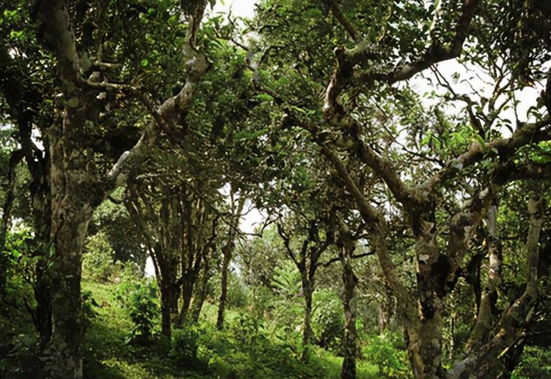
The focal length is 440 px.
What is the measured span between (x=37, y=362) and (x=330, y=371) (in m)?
11.0

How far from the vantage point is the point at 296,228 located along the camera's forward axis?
46.8ft

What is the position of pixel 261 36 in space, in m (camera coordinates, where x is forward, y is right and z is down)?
(9.05, -0.29, -3.13)

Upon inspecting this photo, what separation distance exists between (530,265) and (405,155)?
350 cm

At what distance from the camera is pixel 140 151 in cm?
713

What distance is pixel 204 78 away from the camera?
751 centimetres

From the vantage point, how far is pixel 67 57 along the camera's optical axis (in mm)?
5987

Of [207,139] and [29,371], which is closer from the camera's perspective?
[29,371]

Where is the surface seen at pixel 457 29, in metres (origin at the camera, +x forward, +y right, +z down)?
(6.38, 2.64, -2.32)

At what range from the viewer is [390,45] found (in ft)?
23.5

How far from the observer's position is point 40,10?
5693mm

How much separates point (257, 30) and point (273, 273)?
22430mm

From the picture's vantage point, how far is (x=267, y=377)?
40.6ft

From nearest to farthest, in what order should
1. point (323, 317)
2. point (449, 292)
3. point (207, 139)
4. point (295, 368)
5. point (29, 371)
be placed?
1. point (29, 371)
2. point (449, 292)
3. point (207, 139)
4. point (295, 368)
5. point (323, 317)

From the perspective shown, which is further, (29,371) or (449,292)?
(449,292)

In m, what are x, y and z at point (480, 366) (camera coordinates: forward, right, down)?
(7.11, 3.34, 2.88)

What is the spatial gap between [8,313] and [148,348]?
3.26m

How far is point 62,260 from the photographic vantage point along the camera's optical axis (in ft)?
20.3

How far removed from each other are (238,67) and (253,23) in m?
1.57

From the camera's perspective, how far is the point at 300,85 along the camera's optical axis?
28.8 feet

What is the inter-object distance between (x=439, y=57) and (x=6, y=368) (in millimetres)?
7279

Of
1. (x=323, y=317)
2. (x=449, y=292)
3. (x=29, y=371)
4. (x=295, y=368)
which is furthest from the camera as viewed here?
(x=323, y=317)

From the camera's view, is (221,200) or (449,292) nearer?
(449,292)
